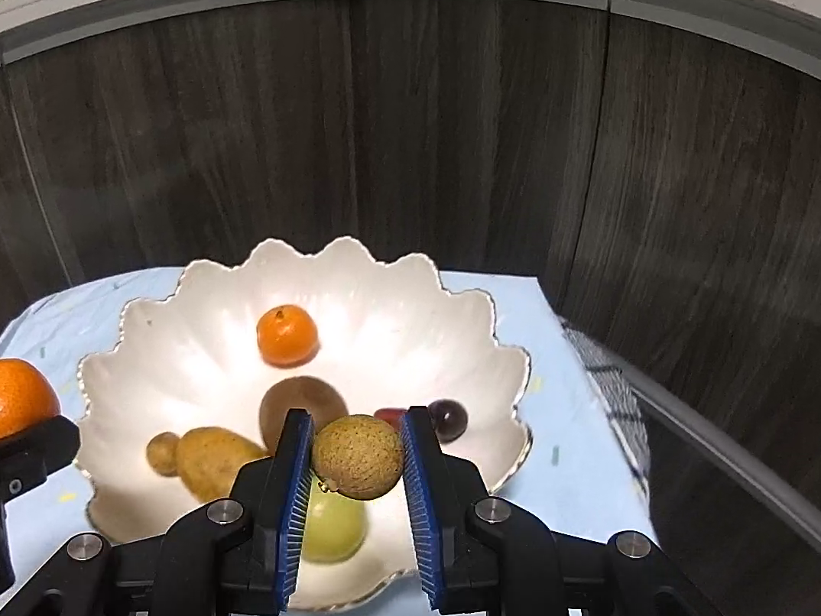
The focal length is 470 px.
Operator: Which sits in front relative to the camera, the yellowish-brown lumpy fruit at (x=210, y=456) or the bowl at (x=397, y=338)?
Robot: the yellowish-brown lumpy fruit
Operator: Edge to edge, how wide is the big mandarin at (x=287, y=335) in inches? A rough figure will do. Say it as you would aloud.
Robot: two inches
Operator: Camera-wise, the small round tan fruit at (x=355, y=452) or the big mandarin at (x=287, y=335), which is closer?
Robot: the small round tan fruit
